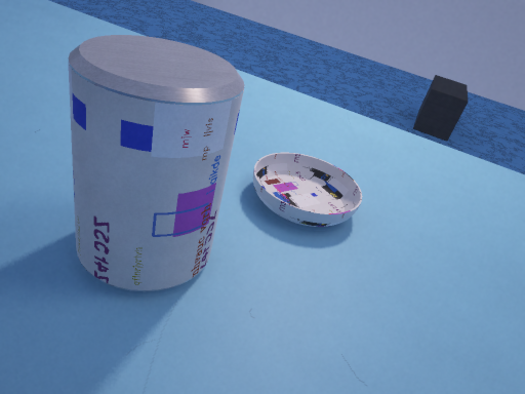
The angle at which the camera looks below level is 33 degrees.
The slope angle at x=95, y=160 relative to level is 90 degrees.
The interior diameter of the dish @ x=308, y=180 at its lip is 8.2 cm.
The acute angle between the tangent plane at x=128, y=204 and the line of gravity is 0 degrees.
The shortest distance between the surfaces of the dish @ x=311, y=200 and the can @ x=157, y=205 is 5.0 cm.
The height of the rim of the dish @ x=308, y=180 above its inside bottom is 1.7 cm.
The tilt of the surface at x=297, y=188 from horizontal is 0 degrees.
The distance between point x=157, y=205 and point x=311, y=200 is 16.2 cm.
